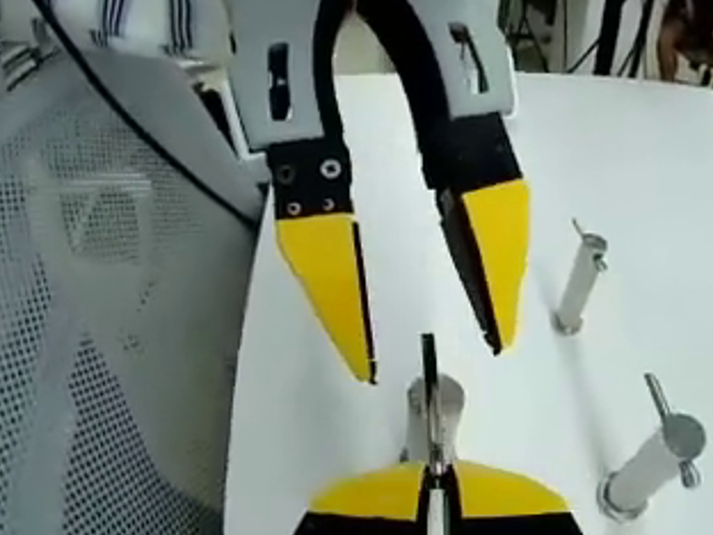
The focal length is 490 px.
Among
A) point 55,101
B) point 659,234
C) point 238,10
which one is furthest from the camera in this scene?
point 659,234

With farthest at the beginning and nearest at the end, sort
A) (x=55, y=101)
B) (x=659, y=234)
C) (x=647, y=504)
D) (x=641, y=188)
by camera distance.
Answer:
(x=641, y=188), (x=659, y=234), (x=55, y=101), (x=647, y=504)

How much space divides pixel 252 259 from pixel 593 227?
0.799ft

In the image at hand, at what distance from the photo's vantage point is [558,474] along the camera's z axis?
193mm

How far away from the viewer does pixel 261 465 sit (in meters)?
0.210

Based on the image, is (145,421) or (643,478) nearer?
(643,478)

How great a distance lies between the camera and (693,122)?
0.439 metres

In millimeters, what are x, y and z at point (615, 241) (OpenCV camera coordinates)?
(180, -18, 304)

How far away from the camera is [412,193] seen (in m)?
0.356

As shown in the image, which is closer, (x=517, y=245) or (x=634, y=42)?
(x=517, y=245)

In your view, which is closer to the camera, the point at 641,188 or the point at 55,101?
the point at 55,101

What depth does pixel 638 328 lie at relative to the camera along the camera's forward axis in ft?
0.813

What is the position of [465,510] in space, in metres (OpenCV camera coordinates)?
(0.021, 0.051, 0.089)

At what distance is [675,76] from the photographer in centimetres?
173.8

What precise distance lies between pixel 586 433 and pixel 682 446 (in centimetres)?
7.7

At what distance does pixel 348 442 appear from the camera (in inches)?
8.53

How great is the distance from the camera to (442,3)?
137 millimetres

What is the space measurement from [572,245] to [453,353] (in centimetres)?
12.4

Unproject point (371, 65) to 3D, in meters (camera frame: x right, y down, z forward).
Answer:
(0.062, -1.070, 2.415)

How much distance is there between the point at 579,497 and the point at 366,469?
9.7 centimetres

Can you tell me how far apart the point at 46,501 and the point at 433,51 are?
21.9 centimetres

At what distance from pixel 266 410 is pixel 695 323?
25.6 centimetres

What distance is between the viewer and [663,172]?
36.3 cm
